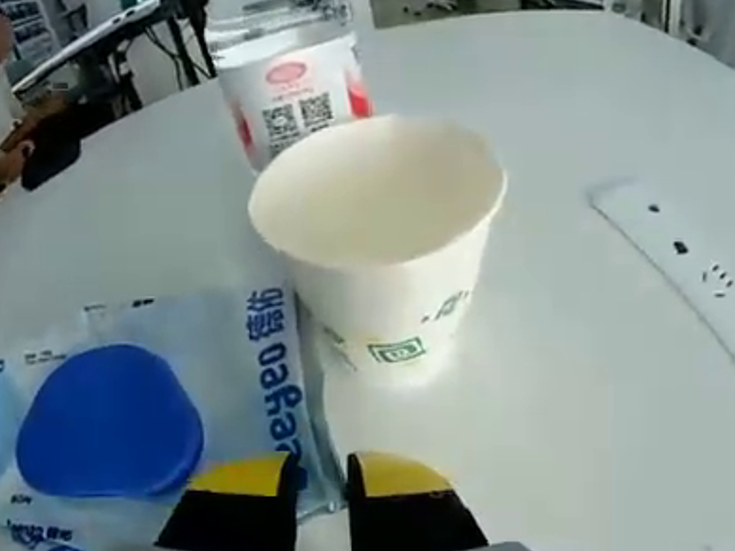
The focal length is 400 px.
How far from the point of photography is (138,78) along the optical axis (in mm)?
1496

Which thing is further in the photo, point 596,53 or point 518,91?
point 596,53

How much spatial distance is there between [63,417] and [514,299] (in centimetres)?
22.5

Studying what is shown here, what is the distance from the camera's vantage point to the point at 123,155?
366 mm

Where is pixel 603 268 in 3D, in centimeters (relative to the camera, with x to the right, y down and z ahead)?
(12.4, -0.4, 18.4)

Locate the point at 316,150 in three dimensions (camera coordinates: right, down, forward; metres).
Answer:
(-0.017, -0.043, 0.130)

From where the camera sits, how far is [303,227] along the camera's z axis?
0.359ft

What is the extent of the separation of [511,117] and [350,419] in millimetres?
264

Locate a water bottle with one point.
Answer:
(276, 25)

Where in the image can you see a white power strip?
(734, 327)

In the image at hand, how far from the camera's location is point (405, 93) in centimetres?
34.6

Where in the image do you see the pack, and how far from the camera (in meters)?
(119, 421), 0.141 meters

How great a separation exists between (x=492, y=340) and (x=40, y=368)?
0.776 ft

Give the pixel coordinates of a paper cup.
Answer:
(378, 242)

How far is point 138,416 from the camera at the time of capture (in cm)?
14.2

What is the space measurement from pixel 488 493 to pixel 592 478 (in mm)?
42

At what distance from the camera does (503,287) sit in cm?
18.5

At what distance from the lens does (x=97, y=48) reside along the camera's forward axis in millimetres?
436

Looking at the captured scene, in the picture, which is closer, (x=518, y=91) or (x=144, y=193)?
(x=144, y=193)

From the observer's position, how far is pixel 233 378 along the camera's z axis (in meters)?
0.151

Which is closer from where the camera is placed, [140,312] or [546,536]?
[546,536]
